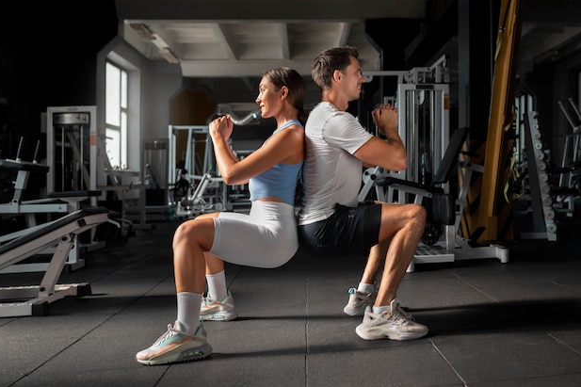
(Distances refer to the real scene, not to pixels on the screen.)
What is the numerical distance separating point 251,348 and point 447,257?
2.17 m

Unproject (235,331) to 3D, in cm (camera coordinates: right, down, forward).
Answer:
(-21, 54, 198)

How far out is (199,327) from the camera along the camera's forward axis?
5.49ft

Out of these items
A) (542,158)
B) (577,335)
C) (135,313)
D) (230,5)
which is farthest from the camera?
(230,5)

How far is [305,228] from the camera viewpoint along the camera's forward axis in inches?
72.7

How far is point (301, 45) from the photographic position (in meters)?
11.2

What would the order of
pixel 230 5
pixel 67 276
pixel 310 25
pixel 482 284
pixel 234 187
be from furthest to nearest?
pixel 234 187
pixel 310 25
pixel 230 5
pixel 67 276
pixel 482 284

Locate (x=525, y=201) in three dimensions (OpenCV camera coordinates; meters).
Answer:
(5.28, 0.19, 11.45)

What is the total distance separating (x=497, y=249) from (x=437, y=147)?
3.18 ft

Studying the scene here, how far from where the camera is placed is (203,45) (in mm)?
11438

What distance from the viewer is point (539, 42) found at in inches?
429

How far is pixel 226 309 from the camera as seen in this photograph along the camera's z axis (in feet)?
7.01

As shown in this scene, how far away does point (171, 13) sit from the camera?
24.7ft

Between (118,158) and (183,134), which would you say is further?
(183,134)

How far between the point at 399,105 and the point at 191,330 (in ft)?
9.34

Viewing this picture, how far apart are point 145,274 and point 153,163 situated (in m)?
6.13

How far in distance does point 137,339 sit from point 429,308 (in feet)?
4.17

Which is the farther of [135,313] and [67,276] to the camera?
[67,276]

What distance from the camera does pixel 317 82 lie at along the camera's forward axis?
1914mm

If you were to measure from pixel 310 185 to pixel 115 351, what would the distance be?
90 centimetres

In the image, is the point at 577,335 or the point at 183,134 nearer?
the point at 577,335

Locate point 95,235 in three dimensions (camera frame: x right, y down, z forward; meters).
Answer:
(-1.95, 0.42, 5.10)

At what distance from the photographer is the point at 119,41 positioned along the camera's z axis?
7.68 meters
